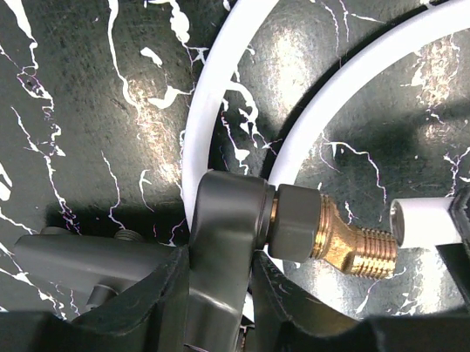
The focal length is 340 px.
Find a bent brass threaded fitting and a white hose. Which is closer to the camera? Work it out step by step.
Bent brass threaded fitting: at (359, 252), depth ≈ 12.1 cm
White hose: at (448, 17), depth ≈ 15.1 cm
Compare the depths: 12.1 < 15.1
Answer: bent brass threaded fitting
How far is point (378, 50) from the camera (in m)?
0.156
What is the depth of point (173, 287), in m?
0.100
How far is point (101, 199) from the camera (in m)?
0.201
